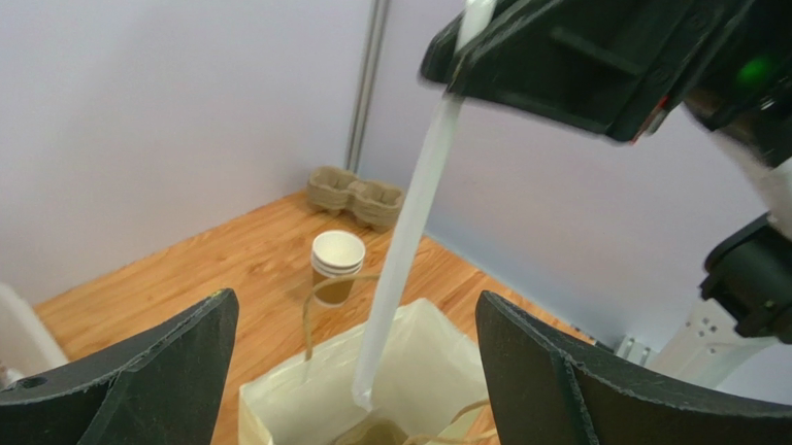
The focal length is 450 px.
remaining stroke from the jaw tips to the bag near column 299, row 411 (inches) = 3
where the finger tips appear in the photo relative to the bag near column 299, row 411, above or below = above
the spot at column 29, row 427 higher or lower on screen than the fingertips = lower
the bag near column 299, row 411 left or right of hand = left
